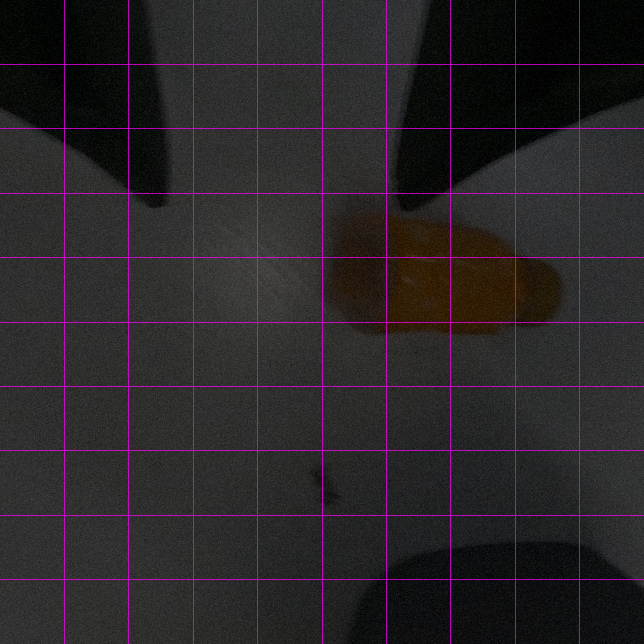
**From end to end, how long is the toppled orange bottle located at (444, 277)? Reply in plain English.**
Best guess, 12.6cm.

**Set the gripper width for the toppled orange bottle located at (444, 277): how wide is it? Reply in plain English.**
I'd estimate 5.4cm.

